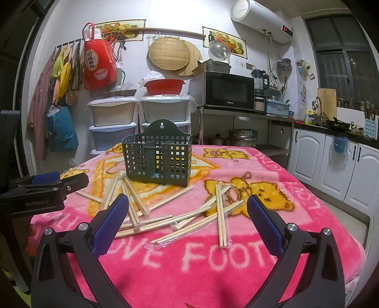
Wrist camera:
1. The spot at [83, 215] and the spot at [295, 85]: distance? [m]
2.307
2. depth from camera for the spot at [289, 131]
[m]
1.400
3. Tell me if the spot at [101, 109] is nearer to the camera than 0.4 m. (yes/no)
no
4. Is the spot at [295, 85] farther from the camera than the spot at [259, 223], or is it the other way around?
spot at [295, 85]
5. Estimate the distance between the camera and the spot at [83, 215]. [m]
0.215
